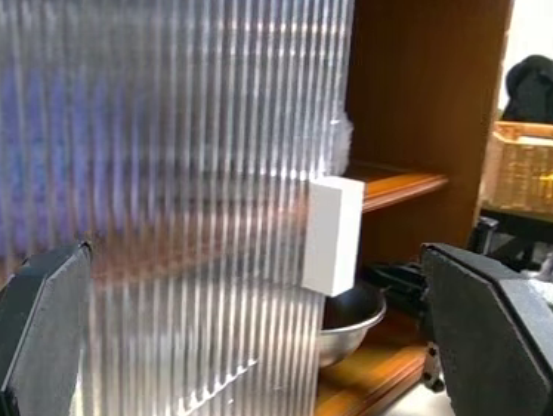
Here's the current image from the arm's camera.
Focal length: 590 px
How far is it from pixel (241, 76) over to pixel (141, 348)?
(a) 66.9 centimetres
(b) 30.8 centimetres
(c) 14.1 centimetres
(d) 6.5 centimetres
(c) 14.1 centimetres
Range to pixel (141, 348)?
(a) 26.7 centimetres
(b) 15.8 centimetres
(a) 26.7 centimetres
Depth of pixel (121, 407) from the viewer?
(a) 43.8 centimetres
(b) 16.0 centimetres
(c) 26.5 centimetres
(c) 26.5 centimetres
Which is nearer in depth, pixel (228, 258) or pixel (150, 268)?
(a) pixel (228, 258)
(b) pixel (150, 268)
(b) pixel (150, 268)
